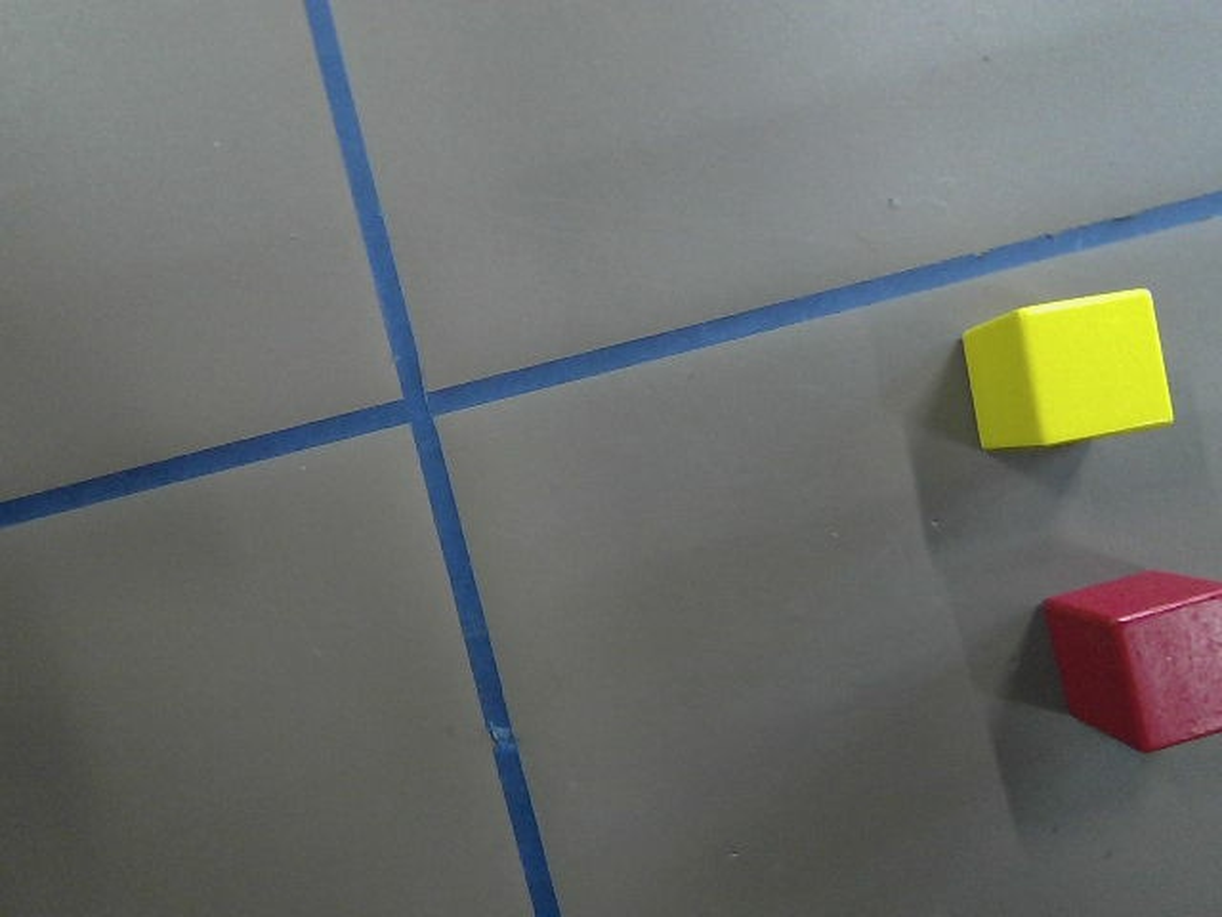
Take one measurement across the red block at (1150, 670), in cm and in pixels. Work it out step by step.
Physical size ≈ 6.6 cm
Edge pixels: (1128, 578), (1169, 743)
Apparent size = √((1169 − 1128)² + (743 − 578)²) = 170 px
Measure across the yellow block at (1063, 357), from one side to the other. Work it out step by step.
Physical size ≈ 4.9 cm
Edge pixels: (1054, 301), (1078, 439)
Apparent size = √((1078 − 1054)² + (439 − 301)²) = 140 px
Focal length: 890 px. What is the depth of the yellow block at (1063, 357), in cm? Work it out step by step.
Depth = focal length × physical size / apparent size = 890 × 4.9 / 140 = 31.1 cm
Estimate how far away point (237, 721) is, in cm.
34.9
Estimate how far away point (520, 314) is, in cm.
35.7
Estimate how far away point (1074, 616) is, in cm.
33.7
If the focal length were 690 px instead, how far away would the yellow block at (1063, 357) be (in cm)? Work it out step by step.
Depth = focal length × physical size / apparent size = 690 × 4.9 / 140 = 24.2 cm
